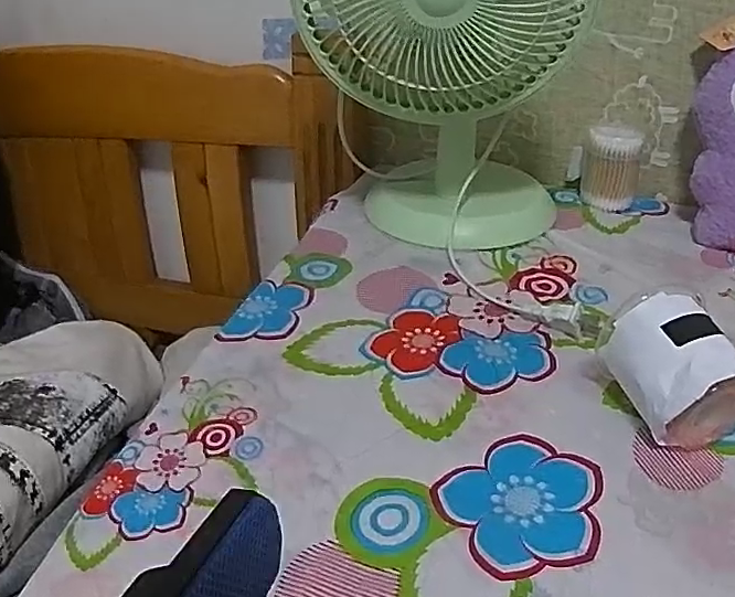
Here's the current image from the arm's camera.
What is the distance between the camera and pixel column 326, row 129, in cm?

68.1cm

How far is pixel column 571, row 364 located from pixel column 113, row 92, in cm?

61.9cm

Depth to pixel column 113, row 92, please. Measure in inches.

29.3in

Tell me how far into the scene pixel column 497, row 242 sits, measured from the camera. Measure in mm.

555mm

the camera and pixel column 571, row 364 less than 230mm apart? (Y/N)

N

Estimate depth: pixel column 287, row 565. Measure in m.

0.296m

